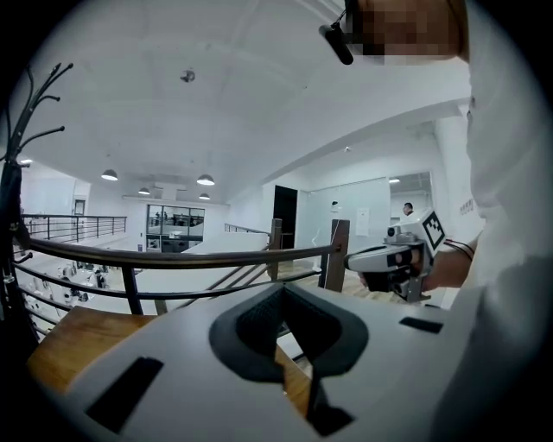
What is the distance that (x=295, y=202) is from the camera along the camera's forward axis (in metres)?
4.33

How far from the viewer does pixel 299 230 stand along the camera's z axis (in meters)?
4.30

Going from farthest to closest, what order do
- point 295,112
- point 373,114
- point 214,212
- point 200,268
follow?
point 214,212
point 295,112
point 373,114
point 200,268

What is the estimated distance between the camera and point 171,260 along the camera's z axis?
20.69 inches

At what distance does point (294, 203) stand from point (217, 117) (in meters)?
3.31

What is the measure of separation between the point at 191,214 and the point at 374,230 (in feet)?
25.71

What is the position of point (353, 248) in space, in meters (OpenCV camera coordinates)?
(1.911, 0.721, 3.018)

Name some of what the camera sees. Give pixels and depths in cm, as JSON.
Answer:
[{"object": "dark railing", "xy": [172, 256], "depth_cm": 53.5}]

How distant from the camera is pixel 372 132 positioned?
1019 millimetres

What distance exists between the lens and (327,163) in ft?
12.27

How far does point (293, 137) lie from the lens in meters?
1.97

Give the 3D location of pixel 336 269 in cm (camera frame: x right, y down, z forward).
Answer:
(61.9, 53.6, 128.3)

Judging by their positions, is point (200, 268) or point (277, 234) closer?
point (200, 268)

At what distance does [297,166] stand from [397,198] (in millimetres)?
2763

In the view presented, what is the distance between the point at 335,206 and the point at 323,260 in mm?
564

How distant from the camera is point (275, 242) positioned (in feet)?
8.32

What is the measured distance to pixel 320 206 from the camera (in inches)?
160.67

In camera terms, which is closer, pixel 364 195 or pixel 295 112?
pixel 295 112
